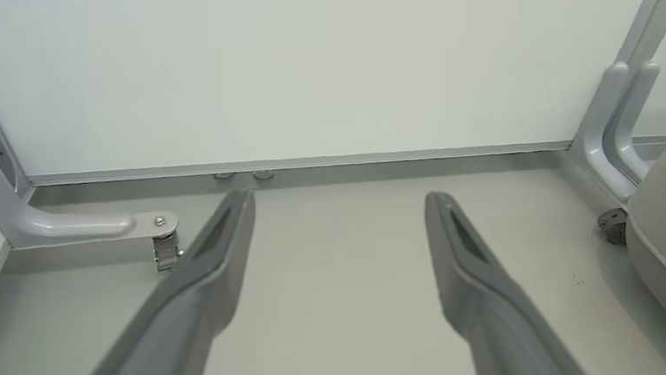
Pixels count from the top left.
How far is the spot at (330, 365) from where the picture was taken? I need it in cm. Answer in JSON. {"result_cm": 54.1}
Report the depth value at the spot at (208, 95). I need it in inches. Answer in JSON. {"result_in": 25.3}
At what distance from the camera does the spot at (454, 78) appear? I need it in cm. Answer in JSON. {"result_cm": 69.8}
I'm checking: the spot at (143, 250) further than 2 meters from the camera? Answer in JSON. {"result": false}
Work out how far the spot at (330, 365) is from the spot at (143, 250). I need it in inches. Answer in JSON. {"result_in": 14.0}
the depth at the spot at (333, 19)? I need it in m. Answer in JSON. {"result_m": 0.607}
